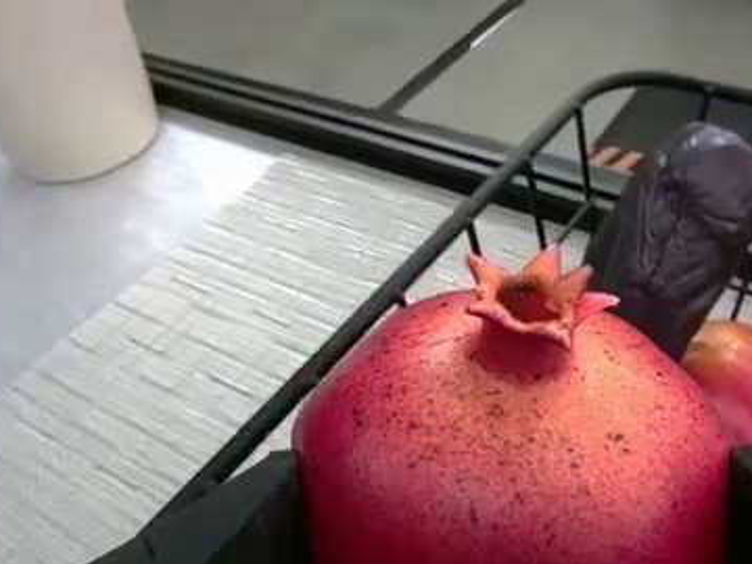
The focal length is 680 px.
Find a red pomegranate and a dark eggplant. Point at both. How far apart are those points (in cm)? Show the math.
Red pomegranate: pixel (512, 502), depth ≈ 8.5 cm
Dark eggplant: pixel (684, 220), depth ≈ 18.0 cm
Offset across the image ≈ 7.7 cm
Depth offset = 18.0 − 8.5 = 9.5 cm
Straight-line distance = √(offset across the image² + depth offset²) = √(7.7² + 9.5²) = 12.2 cm
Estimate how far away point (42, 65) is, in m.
0.36
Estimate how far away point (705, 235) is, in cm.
18.0
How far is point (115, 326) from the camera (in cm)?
33.0
